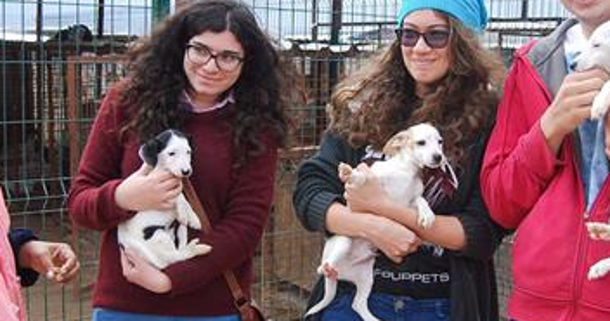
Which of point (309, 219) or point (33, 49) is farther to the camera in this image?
point (33, 49)

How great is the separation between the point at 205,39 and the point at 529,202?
113cm

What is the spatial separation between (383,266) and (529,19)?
5.28 metres

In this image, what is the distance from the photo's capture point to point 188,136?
260 centimetres

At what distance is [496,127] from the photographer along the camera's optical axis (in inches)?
88.5

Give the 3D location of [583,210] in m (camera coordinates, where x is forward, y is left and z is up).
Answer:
(1.96, -0.68, -0.12)

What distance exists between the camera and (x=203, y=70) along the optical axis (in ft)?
8.37

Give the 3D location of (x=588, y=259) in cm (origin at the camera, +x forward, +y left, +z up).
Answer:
(191, -68, -24)

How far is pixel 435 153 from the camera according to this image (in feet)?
7.60

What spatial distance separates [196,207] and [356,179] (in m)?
0.53

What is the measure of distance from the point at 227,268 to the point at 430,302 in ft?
2.11

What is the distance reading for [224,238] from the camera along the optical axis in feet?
8.29

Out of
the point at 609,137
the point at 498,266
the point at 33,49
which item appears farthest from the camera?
the point at 33,49

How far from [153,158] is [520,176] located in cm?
106

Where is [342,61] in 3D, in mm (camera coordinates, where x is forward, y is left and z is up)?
(5861, -271, 718)

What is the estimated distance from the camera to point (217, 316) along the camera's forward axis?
261 centimetres

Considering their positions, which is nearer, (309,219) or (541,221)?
(541,221)

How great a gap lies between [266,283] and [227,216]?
321 cm

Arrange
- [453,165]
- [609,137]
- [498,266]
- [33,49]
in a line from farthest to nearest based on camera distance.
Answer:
[33,49] > [498,266] > [453,165] > [609,137]

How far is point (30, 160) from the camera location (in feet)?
28.2

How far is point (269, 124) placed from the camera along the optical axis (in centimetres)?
264

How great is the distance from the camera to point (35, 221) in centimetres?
963

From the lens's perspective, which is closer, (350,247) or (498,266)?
(350,247)
